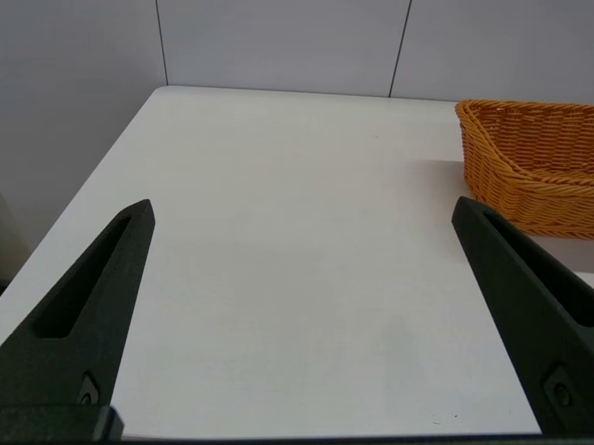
Along the viewing direction, how far away is the spot at pixel (409, 238)? Answer in a sentence.
The spot at pixel (409, 238) appears at a camera distance of 443 mm.
Depth to the spot at pixel (589, 150), please. Answer in a sentence.
The camera is separated from the spot at pixel (589, 150) by 562 mm.
Find out if the spot at pixel (361, 100) is farther than 400 mm from the camera
yep
the depth at the spot at pixel (308, 311)? Answer in a sentence.
The camera sees the spot at pixel (308, 311) at a depth of 356 mm.
What distance is there between the spot at pixel (286, 84) and the spot at pixel (457, 261)? Answer in a sentence.
From the spot at pixel (286, 84) to the spot at pixel (457, 261) it is 439 mm.
I'd like the distance from the camera to the spot at pixel (457, 261). Answer in a sentence.
Relative to the camera, the spot at pixel (457, 261) sits at a depth of 423 mm.
